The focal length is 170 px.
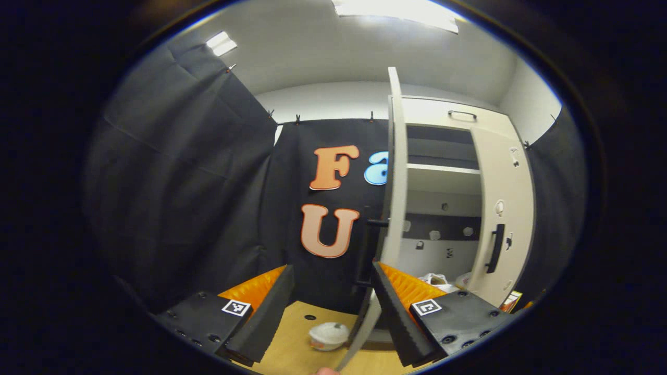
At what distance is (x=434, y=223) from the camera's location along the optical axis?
1.853 ft

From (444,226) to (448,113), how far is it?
0.497 meters

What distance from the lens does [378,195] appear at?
91.5 centimetres

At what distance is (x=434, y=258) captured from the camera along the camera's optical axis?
53.2cm

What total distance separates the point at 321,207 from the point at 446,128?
31.26 inches

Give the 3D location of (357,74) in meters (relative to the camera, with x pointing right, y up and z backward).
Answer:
(0.382, 2.014, -1.930)

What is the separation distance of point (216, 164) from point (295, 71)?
2.500 m

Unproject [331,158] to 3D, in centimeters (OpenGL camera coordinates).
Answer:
(-1.0, 23.9, -105.4)

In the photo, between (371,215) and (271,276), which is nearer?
(271,276)

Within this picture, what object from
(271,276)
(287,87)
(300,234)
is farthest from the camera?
(287,87)

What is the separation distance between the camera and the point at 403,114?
0.767 ft

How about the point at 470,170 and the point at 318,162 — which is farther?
the point at 318,162

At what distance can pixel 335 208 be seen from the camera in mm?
966

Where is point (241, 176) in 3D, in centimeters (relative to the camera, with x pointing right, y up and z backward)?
(-48.2, 8.4, -78.7)

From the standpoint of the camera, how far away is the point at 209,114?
52.9 centimetres

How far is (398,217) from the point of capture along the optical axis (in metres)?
0.189

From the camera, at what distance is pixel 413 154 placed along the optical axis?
64.2 cm

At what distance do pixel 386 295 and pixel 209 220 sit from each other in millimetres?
769

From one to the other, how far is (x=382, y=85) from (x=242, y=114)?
2.007 meters

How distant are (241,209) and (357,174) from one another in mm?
697

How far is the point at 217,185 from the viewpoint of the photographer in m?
0.633

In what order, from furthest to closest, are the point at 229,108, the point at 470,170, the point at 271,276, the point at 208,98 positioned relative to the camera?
the point at 229,108 → the point at 208,98 → the point at 470,170 → the point at 271,276

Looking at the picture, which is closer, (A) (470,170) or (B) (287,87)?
(A) (470,170)
